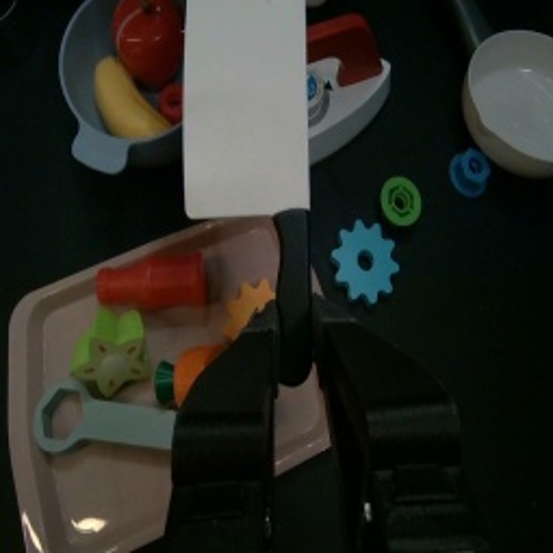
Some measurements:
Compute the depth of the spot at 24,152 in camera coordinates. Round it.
12 inches from the camera.
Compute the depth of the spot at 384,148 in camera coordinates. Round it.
13 inches from the camera.
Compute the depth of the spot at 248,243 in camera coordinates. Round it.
11 inches from the camera.
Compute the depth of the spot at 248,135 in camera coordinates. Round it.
5 inches from the camera.
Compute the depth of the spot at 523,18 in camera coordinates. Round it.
15 inches from the camera.
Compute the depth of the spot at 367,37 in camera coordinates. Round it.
11 inches from the camera.
